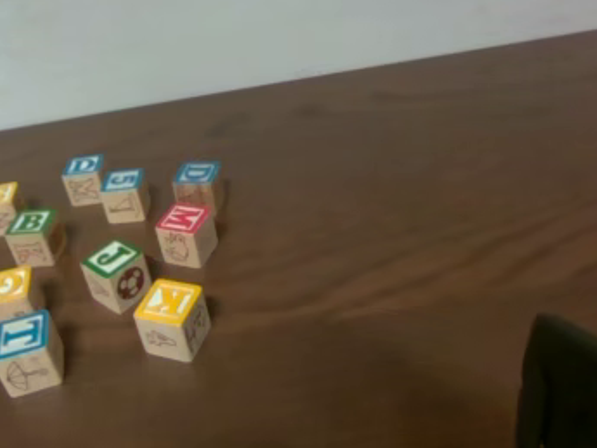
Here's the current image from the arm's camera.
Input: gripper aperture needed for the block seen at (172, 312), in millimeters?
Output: 43
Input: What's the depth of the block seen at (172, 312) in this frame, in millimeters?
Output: 302
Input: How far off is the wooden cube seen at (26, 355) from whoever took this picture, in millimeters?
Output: 293
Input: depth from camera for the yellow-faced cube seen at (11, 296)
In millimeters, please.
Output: 332
